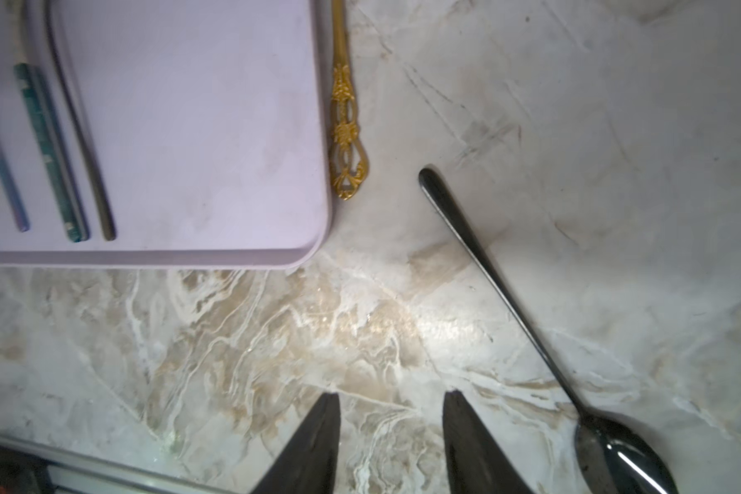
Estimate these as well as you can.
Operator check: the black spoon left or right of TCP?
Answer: Right for the black spoon.
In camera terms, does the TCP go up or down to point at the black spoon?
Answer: Down, as the camera sees it.
